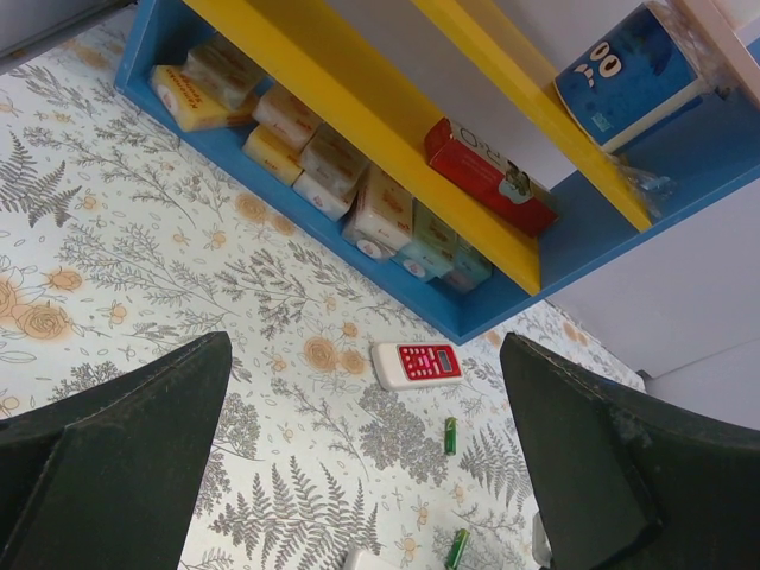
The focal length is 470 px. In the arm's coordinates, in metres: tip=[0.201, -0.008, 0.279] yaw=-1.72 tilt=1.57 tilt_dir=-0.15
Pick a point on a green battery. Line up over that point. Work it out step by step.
Green battery: pixel (463, 534)
Where the gripper would land: (124, 509)
Offset right in the image: about 0.318 m
Offset up in the image: about 0.025 m, ignoring height (the point only appears below the landing spot because of the viewpoint)
Image right, in the arm's axes = (cos(yaw), sin(yaw)) = (cos(-1.72), sin(-1.72)) = (-0.149, -0.989)
Image up, in the arm's axes = (-sin(yaw), cos(yaw)) = (0.989, -0.149)
Move = offset right * image right + offset up * image up = 0.318 * (-0.149, -0.989) + 0.025 * (0.989, -0.149) = (-0.023, -0.318) m
Goal = tip + move = (0.201, -0.008) + (-0.023, -0.318) = (0.178, -0.326) m
Distance to move = sqrt((-0.023)^2 + (-0.318)^2) = 0.319 m
Lined up already (within 0.02 m)? 0.319 >= 0.02, so no
